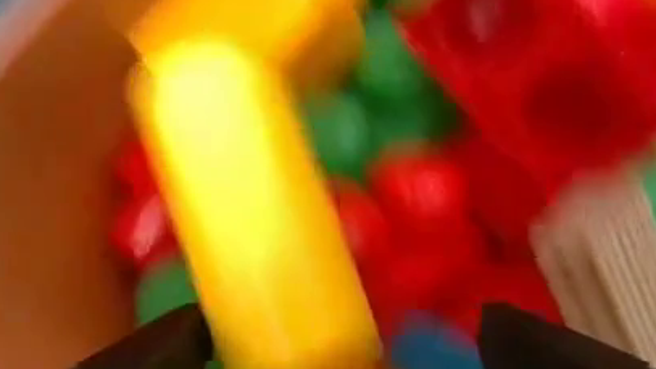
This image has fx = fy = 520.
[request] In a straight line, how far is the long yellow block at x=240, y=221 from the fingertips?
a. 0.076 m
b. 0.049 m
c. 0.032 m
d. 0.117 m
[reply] c
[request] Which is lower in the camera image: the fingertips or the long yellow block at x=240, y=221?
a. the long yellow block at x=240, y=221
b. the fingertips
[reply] b
